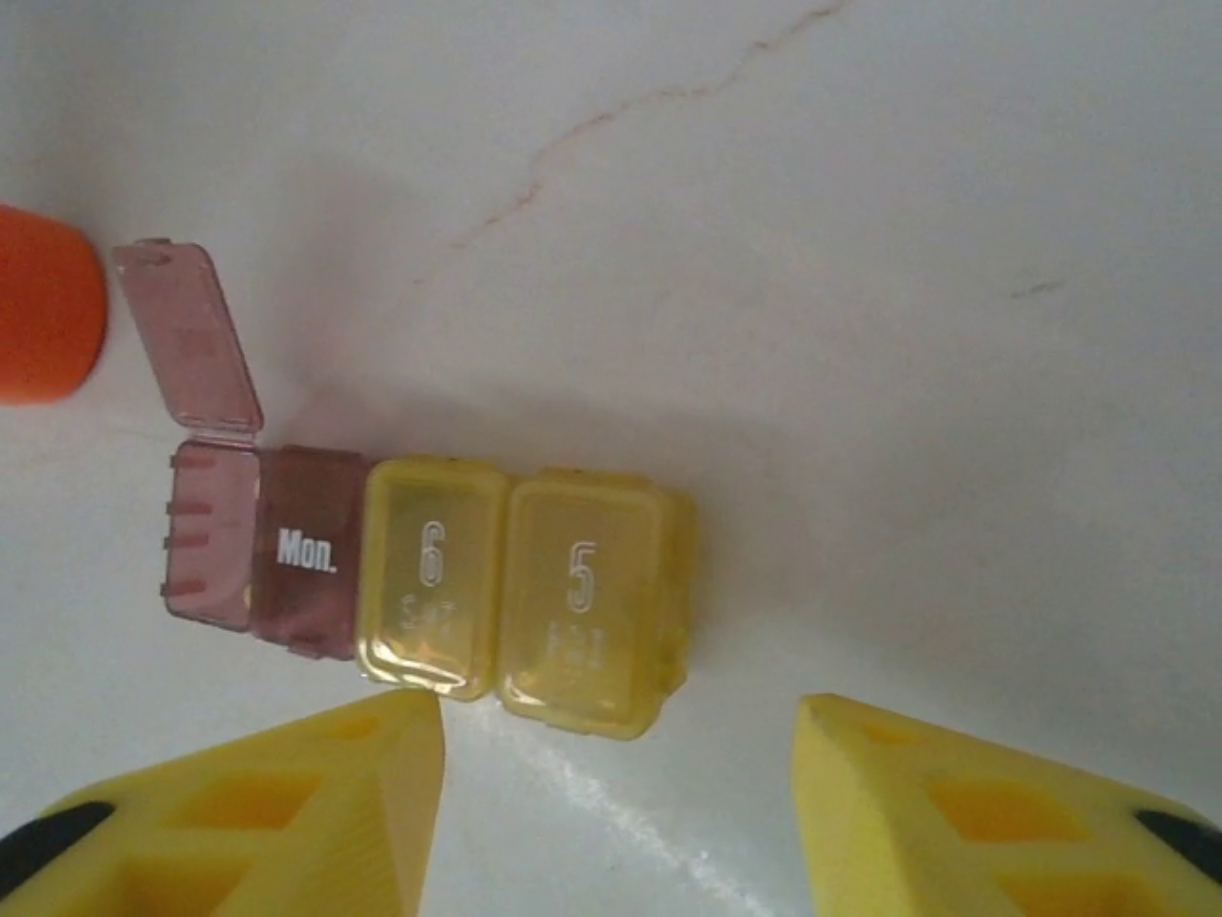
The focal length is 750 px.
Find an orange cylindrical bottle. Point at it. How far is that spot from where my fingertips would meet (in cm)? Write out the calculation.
Where the fingertips would meet: pixel (617, 726), depth ≈ 9.4 cm
Orange cylindrical bottle: pixel (52, 277), depth ≈ 19.2 cm
Forward = object depth − fingertip depth = 19.2 − 9.4 = 9.8 cm
Right of the fingertips ≈ -14.4 cm
Down from the fingertips ≈ -8.0 cm
Distance = √(forward² + right² + down²) = √(9.8² + (-14.4)² + (-8.0)²) = 19.2 cm
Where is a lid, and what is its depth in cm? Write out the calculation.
Pixel: (172, 287)
Opposite edges: (154, 238), (218, 431)
Span in pixels = √((218 − 154)² + (431 − 238)²) = 203 px
Physical span ≈ 3.9 cm
Depth = focal length × physical span / span in pixels = 750 × 3.9 / 203 = 14.4 cm
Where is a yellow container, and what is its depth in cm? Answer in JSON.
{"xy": [434, 511], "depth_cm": 13.0}
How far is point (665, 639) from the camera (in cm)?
11.8
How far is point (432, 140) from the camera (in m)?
0.162
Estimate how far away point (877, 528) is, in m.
0.125
